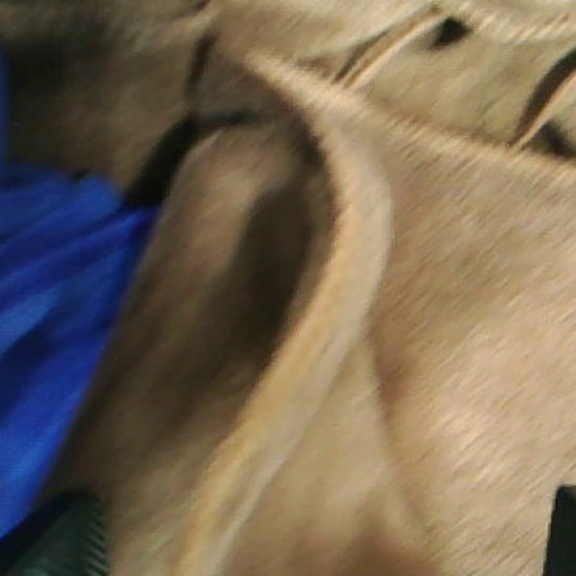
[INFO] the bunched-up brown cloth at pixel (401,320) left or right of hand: right
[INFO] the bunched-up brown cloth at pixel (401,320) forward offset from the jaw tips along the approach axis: 8 centimeters
